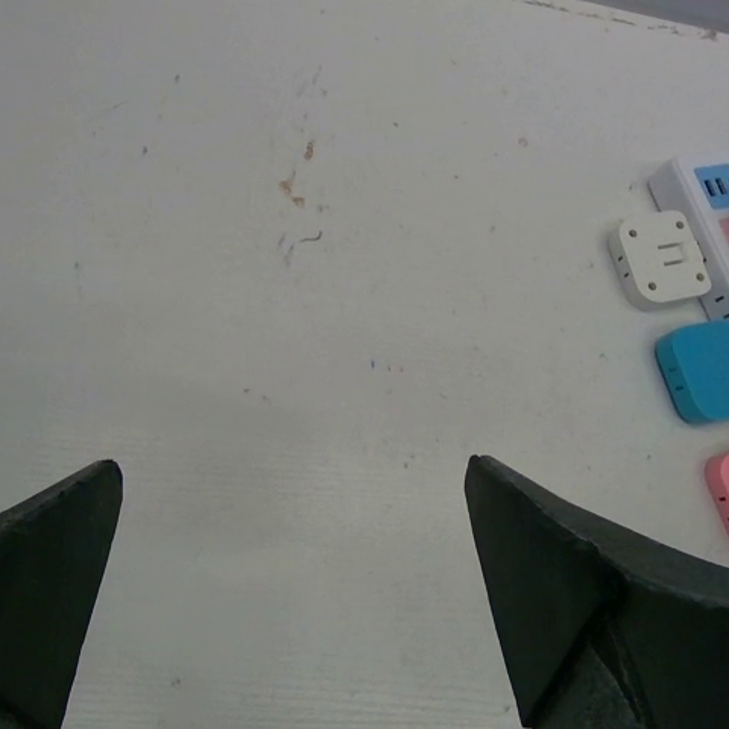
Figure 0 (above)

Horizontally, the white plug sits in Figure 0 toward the right.
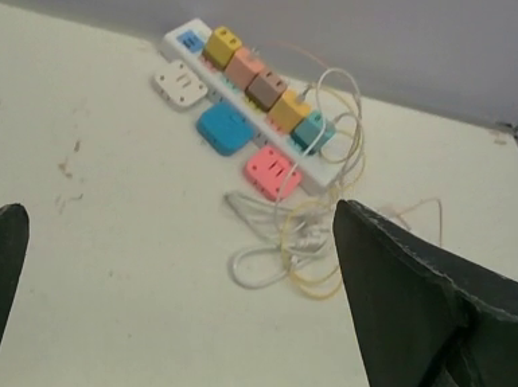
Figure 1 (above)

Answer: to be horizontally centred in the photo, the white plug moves right.
